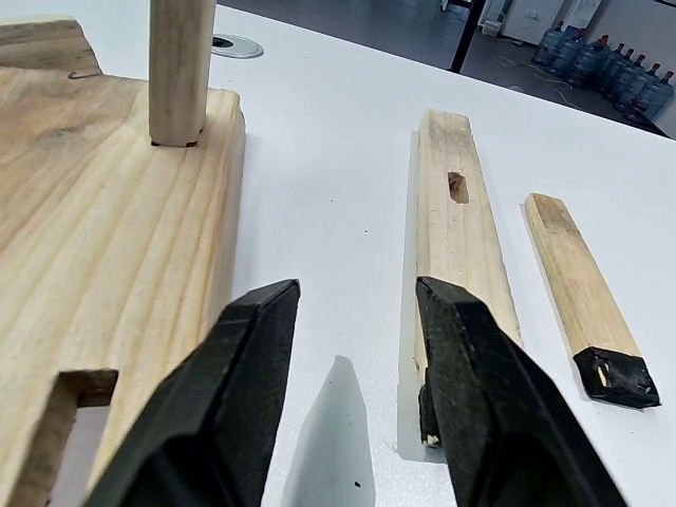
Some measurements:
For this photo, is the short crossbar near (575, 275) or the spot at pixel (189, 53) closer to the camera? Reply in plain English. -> The short crossbar near (575, 275) and the spot at pixel (189, 53) differ in depth, and the closer of them is the spot at pixel (189, 53).
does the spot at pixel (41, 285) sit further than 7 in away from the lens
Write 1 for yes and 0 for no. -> 0
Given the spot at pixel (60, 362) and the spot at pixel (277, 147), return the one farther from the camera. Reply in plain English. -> Between the spot at pixel (60, 362) and the spot at pixel (277, 147), the one lying at greater depth is the spot at pixel (277, 147).
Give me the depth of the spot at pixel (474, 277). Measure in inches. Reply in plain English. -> The spot at pixel (474, 277) is at a depth of 5.4 in.
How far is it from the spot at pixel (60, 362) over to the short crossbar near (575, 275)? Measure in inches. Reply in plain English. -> The distance of the spot at pixel (60, 362) from the short crossbar near (575, 275) is about 8.5 in.
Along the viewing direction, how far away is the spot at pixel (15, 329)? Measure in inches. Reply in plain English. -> The spot at pixel (15, 329) sits 3.4 in from the camera.
